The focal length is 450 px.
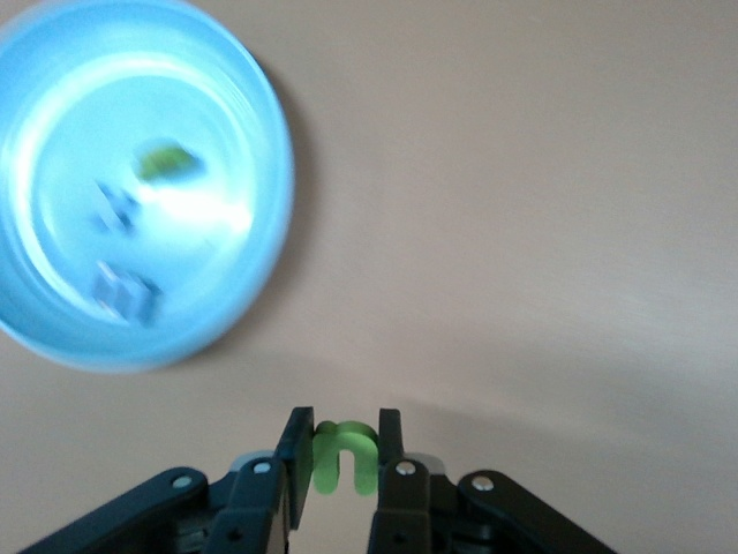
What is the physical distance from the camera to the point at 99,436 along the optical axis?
258 mm

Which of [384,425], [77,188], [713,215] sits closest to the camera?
[384,425]

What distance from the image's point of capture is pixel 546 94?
0.782 ft

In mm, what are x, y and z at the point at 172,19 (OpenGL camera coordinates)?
(-108, 141, -238)

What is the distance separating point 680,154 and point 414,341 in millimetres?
170

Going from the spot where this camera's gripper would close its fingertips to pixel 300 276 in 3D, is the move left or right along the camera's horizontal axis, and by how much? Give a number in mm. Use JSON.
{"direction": "left", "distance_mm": 30}

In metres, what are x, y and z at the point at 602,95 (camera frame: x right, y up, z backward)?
(0.122, 0.099, -0.236)

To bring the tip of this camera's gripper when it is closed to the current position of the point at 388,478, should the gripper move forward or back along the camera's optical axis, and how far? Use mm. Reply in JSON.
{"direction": "back", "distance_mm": 49}

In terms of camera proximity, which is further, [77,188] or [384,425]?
[77,188]

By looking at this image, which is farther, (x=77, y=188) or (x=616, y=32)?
(x=77, y=188)

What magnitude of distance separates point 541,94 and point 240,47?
0.522ft

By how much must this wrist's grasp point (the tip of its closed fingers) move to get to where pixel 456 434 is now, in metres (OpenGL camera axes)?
(0.055, -0.020, -0.075)

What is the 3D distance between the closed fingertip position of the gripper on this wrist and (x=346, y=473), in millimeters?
92

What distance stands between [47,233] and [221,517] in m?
0.243

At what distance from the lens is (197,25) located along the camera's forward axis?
0.234 m

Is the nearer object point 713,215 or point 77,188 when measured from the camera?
point 713,215

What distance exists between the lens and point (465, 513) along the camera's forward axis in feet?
0.350

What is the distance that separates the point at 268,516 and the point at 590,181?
223 millimetres

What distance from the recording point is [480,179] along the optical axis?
241mm

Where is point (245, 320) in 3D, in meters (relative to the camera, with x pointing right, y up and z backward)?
(-0.072, -0.021, -0.250)

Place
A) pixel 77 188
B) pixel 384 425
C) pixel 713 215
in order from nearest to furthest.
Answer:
pixel 384 425 → pixel 713 215 → pixel 77 188

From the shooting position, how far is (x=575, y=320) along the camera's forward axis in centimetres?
23.5

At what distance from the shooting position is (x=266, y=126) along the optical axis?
0.768 ft

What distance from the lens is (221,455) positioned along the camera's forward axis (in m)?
0.251

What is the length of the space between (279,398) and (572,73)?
0.238m

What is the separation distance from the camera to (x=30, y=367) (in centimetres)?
26.3

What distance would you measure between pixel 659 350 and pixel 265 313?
21.0 centimetres
